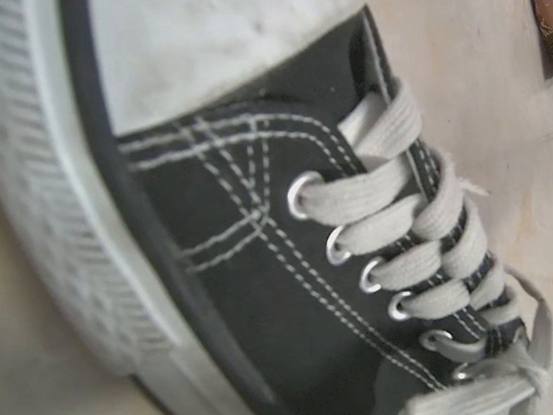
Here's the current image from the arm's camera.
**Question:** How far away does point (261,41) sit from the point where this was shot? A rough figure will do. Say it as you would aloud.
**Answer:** Seventy-eight millimetres

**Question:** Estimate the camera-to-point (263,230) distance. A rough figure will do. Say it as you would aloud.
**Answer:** Eighty-six millimetres

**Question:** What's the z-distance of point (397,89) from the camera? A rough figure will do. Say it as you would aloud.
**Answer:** Ninety-nine millimetres

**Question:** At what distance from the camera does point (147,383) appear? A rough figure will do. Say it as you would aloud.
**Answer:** Ninety millimetres

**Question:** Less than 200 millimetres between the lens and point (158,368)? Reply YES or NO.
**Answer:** YES

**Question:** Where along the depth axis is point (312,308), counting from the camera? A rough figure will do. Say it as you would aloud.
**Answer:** Ninety-six millimetres

